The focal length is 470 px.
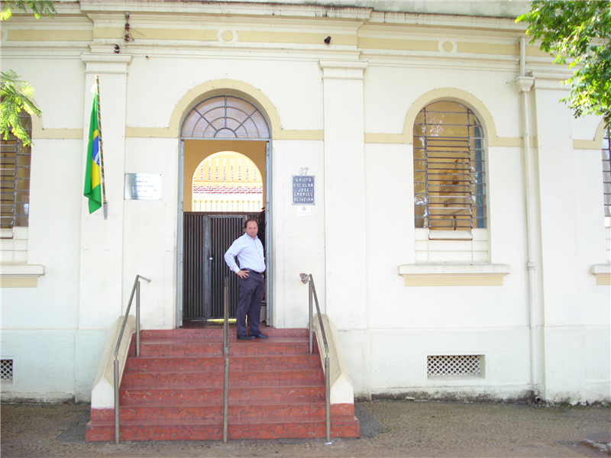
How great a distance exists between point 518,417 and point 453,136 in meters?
4.21

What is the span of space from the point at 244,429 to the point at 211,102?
15.3 feet

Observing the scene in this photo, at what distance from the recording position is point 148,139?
6824 mm

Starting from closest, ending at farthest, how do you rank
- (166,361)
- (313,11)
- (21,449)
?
(21,449) < (166,361) < (313,11)

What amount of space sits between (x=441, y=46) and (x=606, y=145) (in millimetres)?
3218

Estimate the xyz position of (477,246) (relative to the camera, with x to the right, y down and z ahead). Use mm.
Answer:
(2674, 267, 7363)

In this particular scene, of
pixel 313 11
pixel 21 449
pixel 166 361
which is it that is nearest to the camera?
pixel 21 449

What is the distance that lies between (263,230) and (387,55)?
3707mm

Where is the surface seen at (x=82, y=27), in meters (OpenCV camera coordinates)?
(-3.26, -2.95, 6.91)

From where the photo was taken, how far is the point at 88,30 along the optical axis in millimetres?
6922

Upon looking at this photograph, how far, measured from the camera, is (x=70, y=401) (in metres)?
6.46

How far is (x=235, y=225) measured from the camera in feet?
29.5

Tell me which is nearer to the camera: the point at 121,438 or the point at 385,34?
the point at 121,438

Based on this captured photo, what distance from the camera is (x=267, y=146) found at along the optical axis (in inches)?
283

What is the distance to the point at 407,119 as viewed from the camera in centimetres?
724

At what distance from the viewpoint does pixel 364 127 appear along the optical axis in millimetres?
7102

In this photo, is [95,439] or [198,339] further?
[198,339]

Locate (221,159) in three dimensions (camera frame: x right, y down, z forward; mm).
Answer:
(-3282, -2712, 18609)

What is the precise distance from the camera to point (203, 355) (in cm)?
605

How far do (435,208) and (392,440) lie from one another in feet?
11.7

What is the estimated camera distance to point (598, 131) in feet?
24.7

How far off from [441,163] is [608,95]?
100 inches

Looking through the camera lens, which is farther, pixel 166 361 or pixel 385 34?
pixel 385 34
